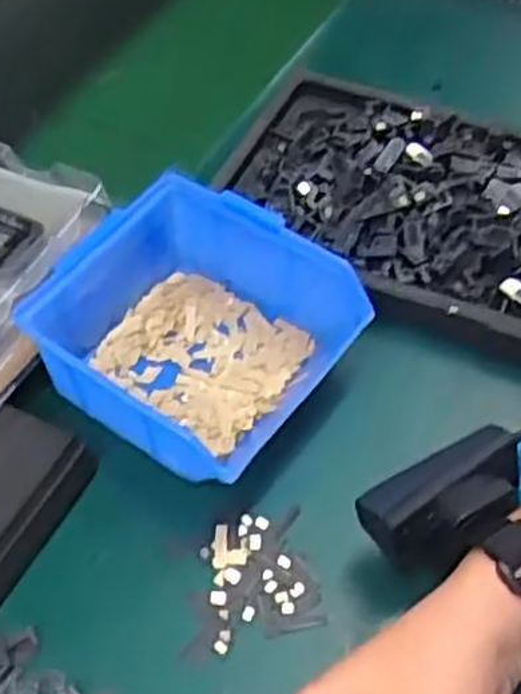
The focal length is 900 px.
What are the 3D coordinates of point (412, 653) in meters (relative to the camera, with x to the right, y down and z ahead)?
(0.055, 0.111, 0.323)

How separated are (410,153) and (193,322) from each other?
0.545ft

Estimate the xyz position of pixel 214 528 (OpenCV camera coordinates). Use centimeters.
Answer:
(-2.2, 8.6, 42.5)

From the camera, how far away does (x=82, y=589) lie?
16.04 inches

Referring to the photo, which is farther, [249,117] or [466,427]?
[249,117]

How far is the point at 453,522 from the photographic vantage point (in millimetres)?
354

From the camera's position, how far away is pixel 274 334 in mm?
490

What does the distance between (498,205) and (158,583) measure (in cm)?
27.8

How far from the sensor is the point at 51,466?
1.371 feet

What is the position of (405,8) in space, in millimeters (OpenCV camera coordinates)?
(103, -240, 654)

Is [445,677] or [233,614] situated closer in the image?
[445,677]

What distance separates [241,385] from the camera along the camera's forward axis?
0.465 m

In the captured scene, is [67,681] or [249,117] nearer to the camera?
[67,681]

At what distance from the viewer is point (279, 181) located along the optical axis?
0.525m

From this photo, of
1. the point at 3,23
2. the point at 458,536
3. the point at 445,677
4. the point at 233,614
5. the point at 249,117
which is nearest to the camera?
the point at 445,677

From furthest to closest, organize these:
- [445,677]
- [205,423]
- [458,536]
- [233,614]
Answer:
[205,423] → [233,614] → [458,536] → [445,677]

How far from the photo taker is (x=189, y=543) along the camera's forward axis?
42.3 centimetres

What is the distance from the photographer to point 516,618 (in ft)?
1.078

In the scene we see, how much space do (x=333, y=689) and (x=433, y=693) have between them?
36mm

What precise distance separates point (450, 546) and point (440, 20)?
0.421 metres

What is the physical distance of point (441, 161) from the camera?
529mm

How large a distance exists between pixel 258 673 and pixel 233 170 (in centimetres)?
30.6

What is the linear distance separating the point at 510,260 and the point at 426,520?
0.186 meters
